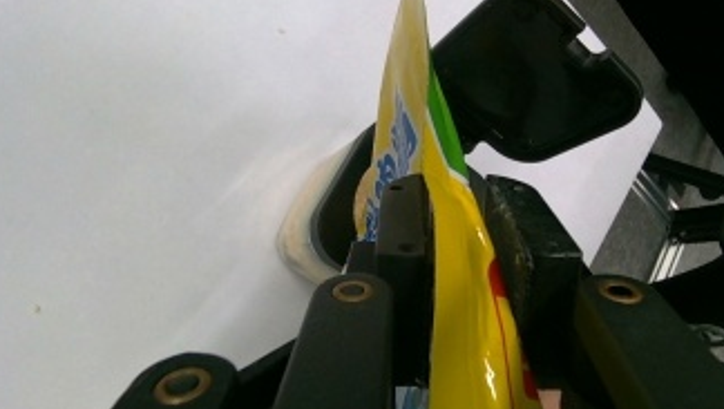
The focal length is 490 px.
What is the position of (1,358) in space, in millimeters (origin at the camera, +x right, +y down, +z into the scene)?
(-154, 66, 221)

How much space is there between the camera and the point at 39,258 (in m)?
0.23

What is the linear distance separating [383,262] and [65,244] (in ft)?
0.68

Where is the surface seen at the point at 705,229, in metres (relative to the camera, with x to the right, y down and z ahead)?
(1.006, 0.072, 1.327)

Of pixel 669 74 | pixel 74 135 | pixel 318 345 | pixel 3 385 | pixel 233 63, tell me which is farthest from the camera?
pixel 669 74

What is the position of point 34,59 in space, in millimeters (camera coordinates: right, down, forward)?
(-153, -68, 242)

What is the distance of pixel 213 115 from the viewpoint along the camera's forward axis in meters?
0.27

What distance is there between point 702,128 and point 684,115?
0.256 feet

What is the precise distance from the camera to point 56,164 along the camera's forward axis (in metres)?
0.24

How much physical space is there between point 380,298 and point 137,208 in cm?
20.9

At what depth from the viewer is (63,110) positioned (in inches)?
9.59

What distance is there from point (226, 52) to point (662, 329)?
0.866ft

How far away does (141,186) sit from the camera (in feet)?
0.83

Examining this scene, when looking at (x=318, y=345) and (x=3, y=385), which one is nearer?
(x=318, y=345)

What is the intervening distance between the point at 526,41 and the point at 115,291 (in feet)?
0.70

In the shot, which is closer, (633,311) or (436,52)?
(633,311)

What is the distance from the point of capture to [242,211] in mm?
268

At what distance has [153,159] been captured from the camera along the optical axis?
10.05 inches

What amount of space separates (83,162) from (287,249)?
0.10 metres

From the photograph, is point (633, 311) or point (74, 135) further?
point (74, 135)

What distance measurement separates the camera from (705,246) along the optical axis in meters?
1.41

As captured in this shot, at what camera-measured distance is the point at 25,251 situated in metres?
0.23

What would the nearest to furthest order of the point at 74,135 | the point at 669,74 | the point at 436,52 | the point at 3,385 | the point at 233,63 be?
1. the point at 436,52
2. the point at 3,385
3. the point at 74,135
4. the point at 233,63
5. the point at 669,74
